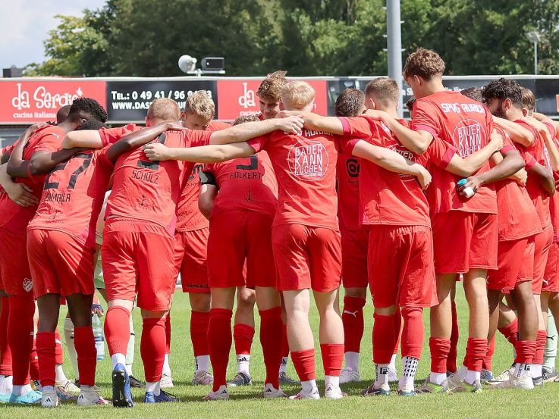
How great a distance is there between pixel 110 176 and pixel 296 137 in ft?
5.39

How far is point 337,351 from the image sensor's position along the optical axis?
1375 centimetres

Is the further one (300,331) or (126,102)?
(126,102)

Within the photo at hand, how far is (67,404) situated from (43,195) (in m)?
1.59

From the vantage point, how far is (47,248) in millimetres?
13707

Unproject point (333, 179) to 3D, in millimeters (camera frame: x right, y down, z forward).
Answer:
(391, -215, 13892)

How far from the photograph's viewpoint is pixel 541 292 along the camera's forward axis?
16021 mm

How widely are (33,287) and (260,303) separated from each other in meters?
1.85

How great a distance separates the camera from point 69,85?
55.8 metres

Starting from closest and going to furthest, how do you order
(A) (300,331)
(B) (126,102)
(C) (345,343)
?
(A) (300,331), (C) (345,343), (B) (126,102)

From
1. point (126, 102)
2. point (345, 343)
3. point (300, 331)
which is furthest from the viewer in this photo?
point (126, 102)

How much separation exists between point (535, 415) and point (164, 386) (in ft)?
17.2

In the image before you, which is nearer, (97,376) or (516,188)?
(516,188)

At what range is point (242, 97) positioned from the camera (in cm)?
5603

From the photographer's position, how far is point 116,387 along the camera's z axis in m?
13.0

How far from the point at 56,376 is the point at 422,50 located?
4.24 m

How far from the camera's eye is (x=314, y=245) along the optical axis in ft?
44.8

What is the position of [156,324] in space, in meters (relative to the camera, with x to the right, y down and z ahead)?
(-0.88, 0.83, 13.72)

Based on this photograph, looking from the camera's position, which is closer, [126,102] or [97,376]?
[97,376]

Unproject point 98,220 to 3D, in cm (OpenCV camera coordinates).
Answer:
(-149, 9, 1574)

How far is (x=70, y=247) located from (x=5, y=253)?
104 centimetres

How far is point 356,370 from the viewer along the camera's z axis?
16.6 metres

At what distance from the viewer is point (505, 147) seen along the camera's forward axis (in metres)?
14.8
